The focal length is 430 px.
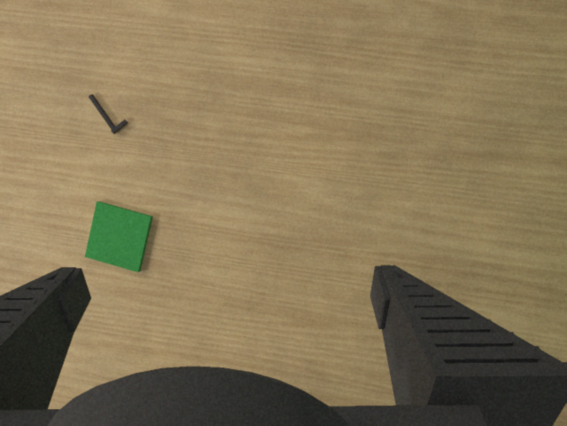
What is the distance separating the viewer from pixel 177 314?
408 millimetres

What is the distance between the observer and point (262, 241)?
1.294 ft

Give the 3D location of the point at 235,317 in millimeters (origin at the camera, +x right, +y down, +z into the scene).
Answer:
(-45, 97, 402)

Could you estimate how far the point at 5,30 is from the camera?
40.6 centimetres

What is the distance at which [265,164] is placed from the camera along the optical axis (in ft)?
1.276

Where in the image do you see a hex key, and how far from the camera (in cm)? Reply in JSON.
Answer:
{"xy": [106, 117], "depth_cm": 39.7}

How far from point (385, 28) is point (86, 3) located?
0.272 metres

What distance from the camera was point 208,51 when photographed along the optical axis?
387 mm

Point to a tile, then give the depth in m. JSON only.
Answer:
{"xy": [119, 236], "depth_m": 0.403}

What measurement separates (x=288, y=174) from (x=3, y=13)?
30.9cm

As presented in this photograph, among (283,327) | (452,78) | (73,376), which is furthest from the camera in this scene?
(73,376)

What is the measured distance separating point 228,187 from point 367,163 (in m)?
0.127

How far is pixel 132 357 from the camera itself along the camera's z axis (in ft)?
1.367

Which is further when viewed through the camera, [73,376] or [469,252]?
[73,376]

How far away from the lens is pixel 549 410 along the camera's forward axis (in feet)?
0.308

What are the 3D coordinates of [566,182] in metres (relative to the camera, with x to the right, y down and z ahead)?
(0.238, -0.026, 0.362)

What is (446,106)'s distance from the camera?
0.368 m

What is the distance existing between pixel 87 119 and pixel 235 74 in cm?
14.7

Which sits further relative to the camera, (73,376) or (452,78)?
(73,376)
